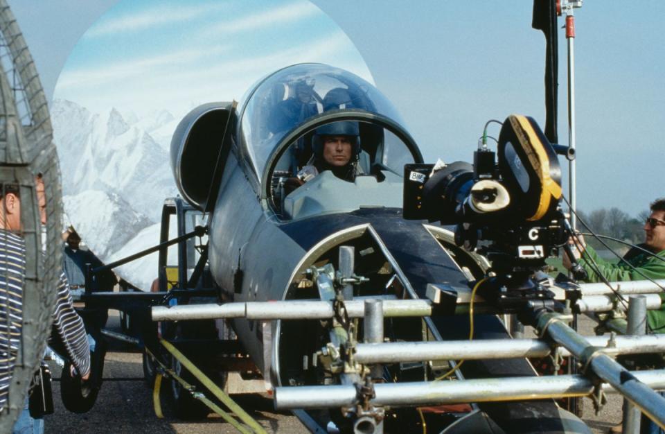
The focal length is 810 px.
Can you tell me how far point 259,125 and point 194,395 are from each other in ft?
6.81

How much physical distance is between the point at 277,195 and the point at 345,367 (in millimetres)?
2748

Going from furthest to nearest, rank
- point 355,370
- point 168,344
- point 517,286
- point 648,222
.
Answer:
1. point 648,222
2. point 168,344
3. point 517,286
4. point 355,370

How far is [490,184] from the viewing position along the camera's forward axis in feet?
9.43

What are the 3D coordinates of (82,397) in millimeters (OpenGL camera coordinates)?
(-1183, -855, -3859)

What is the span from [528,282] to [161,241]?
653cm

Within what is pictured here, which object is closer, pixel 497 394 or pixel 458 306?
pixel 497 394

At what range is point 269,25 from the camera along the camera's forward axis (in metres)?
9.70

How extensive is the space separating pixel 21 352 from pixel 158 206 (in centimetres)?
766

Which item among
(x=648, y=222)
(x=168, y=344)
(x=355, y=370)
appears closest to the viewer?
(x=355, y=370)

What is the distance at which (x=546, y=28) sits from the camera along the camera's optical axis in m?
6.07

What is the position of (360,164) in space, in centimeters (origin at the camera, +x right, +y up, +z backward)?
(19, 36, -557)

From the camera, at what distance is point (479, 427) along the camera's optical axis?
9.85ft

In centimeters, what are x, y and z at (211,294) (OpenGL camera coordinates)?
(-92, -59, -621)

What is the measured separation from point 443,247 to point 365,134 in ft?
5.59

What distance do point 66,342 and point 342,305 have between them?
135 cm

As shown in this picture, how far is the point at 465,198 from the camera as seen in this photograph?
3.07m

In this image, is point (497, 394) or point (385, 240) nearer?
point (497, 394)

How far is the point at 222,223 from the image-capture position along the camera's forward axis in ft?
19.1

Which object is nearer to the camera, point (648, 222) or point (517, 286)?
point (517, 286)

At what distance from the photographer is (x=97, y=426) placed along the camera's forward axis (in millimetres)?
6773

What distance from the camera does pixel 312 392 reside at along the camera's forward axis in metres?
2.33

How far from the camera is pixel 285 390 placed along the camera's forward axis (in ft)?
7.65
